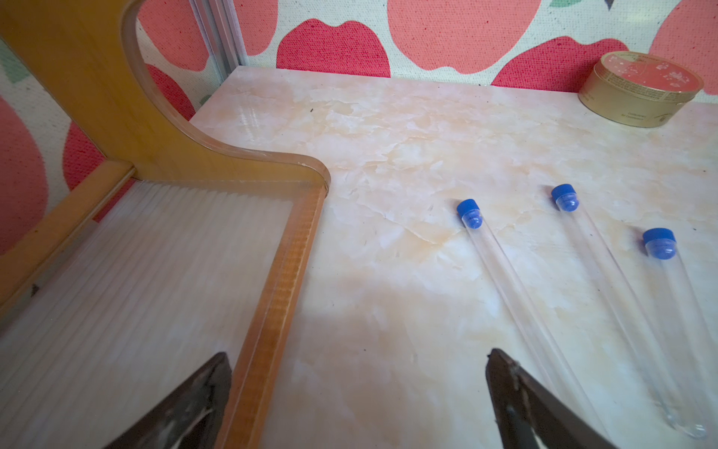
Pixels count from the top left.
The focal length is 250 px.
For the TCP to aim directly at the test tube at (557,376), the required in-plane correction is 0.12 m right and 0.05 m down.
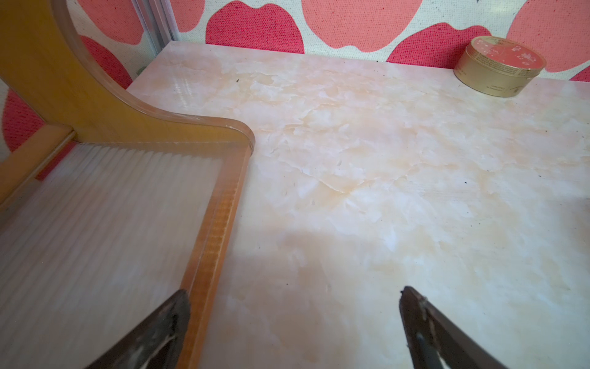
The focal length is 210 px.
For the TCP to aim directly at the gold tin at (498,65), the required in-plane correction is 0.28 m right and 0.09 m up.
